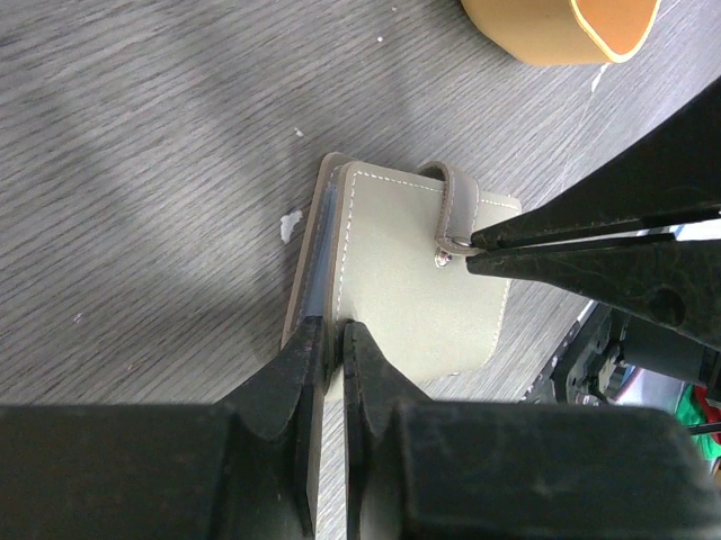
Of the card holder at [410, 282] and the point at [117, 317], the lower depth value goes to the point at [117, 317].
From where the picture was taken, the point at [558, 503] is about 31 mm away.
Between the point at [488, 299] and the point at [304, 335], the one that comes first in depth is the point at [304, 335].
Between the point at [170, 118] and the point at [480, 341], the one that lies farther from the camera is the point at [480, 341].
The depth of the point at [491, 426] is 34 mm.
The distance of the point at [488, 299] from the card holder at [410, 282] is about 49 mm.
